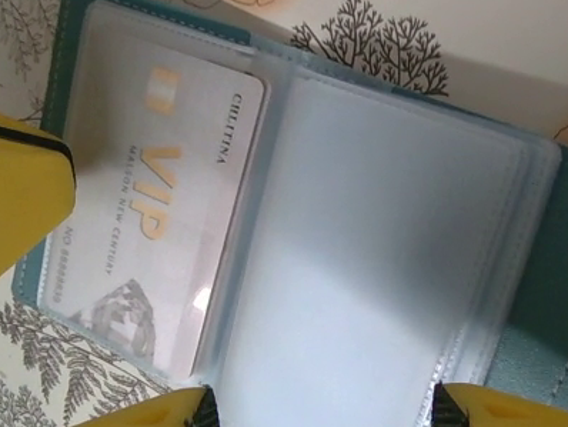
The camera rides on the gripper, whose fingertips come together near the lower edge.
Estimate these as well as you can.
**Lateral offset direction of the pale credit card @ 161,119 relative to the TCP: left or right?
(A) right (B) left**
(B)

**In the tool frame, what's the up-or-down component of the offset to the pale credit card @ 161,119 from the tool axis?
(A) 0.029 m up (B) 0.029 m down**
(A)

